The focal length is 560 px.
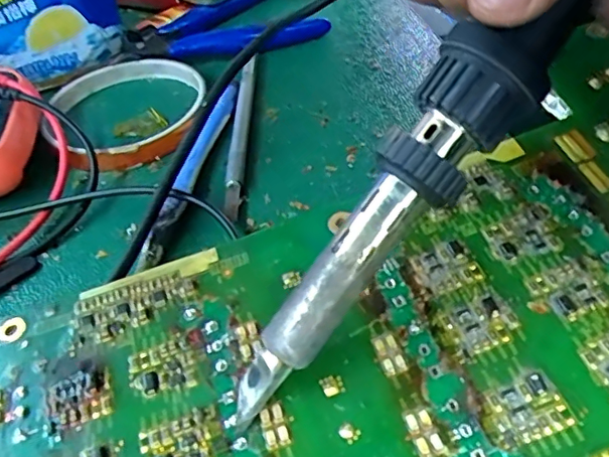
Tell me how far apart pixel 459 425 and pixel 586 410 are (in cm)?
2.5

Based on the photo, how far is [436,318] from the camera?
5.06 inches

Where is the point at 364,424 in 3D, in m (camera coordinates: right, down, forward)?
(0.013, 0.041, 0.116)

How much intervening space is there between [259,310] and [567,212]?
0.264 feet

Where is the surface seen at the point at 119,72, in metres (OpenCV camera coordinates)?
(-0.104, -0.087, 0.314)

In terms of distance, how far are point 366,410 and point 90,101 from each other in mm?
253

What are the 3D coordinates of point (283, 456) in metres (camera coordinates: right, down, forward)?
(-0.004, 0.046, 0.114)

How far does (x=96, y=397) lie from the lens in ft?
0.418

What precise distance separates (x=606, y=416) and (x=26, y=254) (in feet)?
0.678

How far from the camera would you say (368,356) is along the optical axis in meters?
0.125

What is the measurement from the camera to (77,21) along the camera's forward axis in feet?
0.973

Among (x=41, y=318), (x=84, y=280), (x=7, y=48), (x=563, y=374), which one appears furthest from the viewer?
(x=7, y=48)

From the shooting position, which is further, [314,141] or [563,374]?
[314,141]

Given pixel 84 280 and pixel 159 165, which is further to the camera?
pixel 159 165

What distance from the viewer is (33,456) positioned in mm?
121

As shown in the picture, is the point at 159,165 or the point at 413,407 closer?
the point at 413,407

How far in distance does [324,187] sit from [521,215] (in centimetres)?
11.2

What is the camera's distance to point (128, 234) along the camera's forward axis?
231 mm

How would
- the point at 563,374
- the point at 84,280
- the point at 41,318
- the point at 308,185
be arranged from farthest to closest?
the point at 308,185, the point at 84,280, the point at 41,318, the point at 563,374

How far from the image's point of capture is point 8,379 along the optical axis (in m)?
0.134

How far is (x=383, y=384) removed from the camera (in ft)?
0.396

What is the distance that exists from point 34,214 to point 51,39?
113 millimetres

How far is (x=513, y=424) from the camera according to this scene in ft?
0.367
